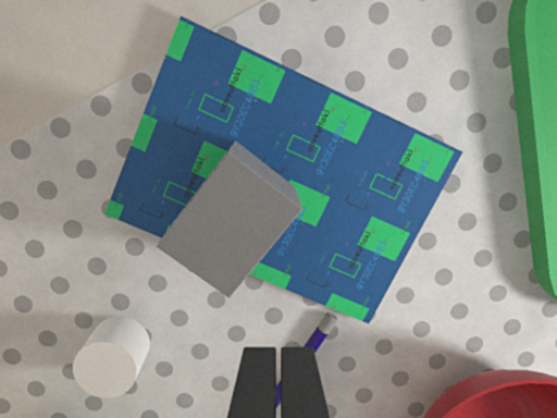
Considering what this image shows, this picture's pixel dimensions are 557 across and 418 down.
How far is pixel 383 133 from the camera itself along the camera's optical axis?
0.328 meters

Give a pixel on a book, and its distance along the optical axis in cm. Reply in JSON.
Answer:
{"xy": [304, 139], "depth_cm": 32.8}

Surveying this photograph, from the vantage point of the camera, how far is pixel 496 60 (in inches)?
12.95

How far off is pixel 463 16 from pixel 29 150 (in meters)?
0.320

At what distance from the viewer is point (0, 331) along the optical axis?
1.201 ft

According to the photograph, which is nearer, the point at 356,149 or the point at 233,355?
the point at 356,149

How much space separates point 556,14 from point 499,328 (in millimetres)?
239

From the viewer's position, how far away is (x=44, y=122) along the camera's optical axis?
1.080 ft

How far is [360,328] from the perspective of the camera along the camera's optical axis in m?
0.375

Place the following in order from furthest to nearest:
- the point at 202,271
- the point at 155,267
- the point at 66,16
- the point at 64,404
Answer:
the point at 64,404 > the point at 155,267 > the point at 66,16 > the point at 202,271

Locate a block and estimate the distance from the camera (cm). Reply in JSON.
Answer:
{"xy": [232, 220], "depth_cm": 27.1}

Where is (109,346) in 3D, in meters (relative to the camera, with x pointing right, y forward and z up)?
(-0.120, 0.329, -0.097)

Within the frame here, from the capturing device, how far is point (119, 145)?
0.335m

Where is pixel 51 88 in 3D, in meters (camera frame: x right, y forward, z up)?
(-0.158, 0.324, 0.084)

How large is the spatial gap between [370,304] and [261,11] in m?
0.228

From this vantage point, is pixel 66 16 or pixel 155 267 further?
pixel 155 267

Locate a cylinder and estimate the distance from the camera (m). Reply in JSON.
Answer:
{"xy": [111, 357], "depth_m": 0.331}

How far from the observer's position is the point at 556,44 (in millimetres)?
325

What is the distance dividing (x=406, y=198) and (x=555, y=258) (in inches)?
4.68

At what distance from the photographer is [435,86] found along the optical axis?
1.089ft
